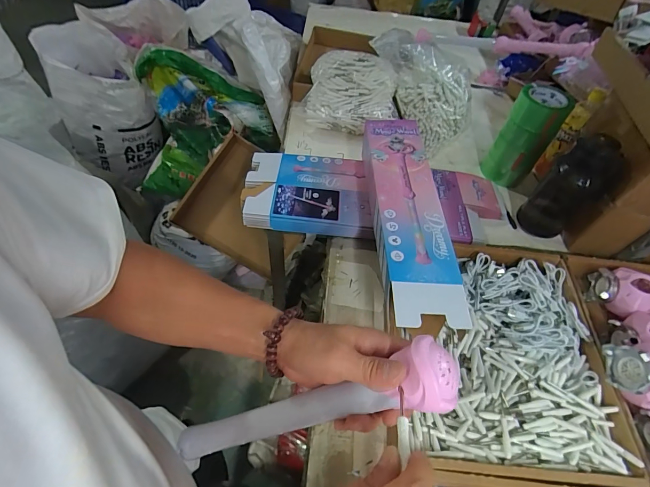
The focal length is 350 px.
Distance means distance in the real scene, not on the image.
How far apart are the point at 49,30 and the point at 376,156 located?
52.66 inches

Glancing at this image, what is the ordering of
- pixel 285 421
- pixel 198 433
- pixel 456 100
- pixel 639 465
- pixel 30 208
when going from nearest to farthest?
pixel 30 208, pixel 285 421, pixel 198 433, pixel 639 465, pixel 456 100

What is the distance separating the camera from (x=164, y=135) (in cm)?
149.5

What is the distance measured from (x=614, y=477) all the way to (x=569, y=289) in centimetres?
30.1

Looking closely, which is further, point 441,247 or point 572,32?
point 572,32

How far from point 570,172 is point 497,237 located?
188 mm

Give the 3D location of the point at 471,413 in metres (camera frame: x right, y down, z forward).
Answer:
(0.217, 0.253, 0.511)

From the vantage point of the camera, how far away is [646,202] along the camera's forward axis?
0.62 m

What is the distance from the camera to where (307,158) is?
0.81 m

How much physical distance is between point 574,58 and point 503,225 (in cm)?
56.8

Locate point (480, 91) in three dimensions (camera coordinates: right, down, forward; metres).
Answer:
(0.513, -0.502, 1.142)

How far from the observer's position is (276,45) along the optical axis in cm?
107.7

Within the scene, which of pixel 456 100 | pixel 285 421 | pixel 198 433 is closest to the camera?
pixel 285 421

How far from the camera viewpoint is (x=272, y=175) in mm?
764

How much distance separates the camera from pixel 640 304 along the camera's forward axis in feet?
2.00

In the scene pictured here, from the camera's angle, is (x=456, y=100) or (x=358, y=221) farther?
(x=456, y=100)

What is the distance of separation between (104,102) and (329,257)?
1046 millimetres

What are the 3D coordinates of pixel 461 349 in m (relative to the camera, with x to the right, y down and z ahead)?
(0.229, 0.179, 0.580)

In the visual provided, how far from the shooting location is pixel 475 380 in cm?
55.0

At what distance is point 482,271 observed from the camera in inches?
25.43

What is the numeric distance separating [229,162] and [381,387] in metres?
1.02

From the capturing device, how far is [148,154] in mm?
1456

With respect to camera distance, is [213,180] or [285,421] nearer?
[285,421]
